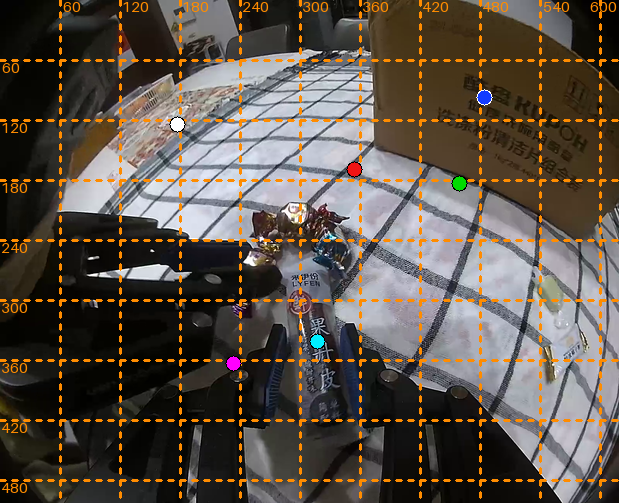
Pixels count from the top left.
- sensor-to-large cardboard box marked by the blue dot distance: 9.5 cm
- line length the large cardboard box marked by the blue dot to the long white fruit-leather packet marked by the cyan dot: 18.4 cm
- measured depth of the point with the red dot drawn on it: 18.8 cm
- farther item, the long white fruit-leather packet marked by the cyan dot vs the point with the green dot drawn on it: the point with the green dot drawn on it
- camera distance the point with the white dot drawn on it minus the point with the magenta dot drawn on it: 22.1 cm
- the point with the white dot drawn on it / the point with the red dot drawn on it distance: 39.4 cm
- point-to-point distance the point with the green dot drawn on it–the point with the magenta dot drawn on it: 21.7 cm
